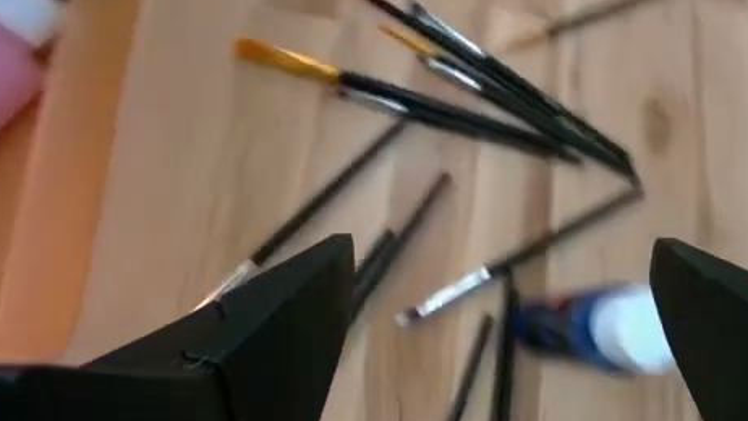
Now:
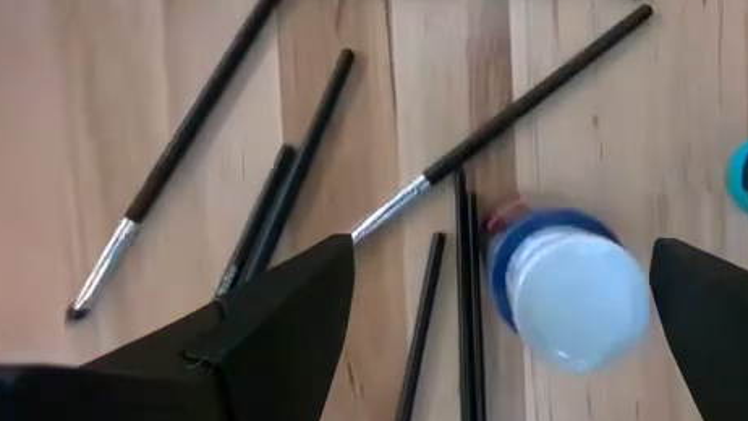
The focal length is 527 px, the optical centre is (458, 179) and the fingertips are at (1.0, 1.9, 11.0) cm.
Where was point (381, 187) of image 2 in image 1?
[449, 276]
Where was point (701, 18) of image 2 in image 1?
[670, 202]
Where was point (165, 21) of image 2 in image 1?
[316, 123]
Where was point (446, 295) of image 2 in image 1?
[486, 368]
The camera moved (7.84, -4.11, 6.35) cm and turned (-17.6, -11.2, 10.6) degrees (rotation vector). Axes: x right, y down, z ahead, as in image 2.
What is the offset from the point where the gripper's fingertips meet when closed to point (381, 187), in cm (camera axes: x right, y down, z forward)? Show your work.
In image 1: (449, 276)
Lens distortion: small
Corrected for the turn = (449, 276) rotated by (17.6, 11.2, -10.6) degrees = (556, 104)
Parallax in x = 556 - 381 = 175 px
Pixels from centre = 556 - 458 = 98 px
Depth = (focal length * move right - pixels from centre * move ahead) / parallax = (527 * 7.84 - 98 * 6.35) / 175 = (4131.68 - 622.3) / 175 = 3509.38 / 175 = 20.1 cm
Right of the camera = (x - centre x) * depth / focal length = (381 - 458) * 20.1 / 527 = -2.9 cm
Down from the camera = (y - centre y) * depth / focal length = (187 - 179) * 20.1 / 527 = 0.3 cm
From the fingertips = (right, down, depth) - fingertips = (-2.9, 0.3, 20.1) - (1.0, 1.9, 11.0) = (-3.9, -1.6, 9.1) cm
Between the fingers? no
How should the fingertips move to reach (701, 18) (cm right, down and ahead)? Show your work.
In image 1: (670, 202)
Lens distortion: small
Corrected for the turn = (670, 202) rotated by (17.6, 11.2, -10.6) degrees = (801, -27)
Parallax in x = 801 - 701 = 100 px
Pixels from centre = 801 - 458 = 343 px
Depth = (focal length * move right - pixels from centre * move ahead) / parallax = (527 * 7.84 - 343 * 6.35) / 100 = (4131.68 - 2178.05) / 100 = 1953.63 / 100 = 19.5 cm
Right of the camera = (x - centre x) * depth / focal length = (701 - 458) * 19.5 / 527 = 9.0 cm
Down from the camera = (y - centre y) * depth / focal length = (18 - 179) * 19.5 / 527 = -6.0 cm
From the fingertips = (right, down, depth) - fingertips = (9.0, -6.0, 19.5) - (1.0, 1.9, 11.0) = (8.0, -7.9, 8.5) cm
Between the fingers? no
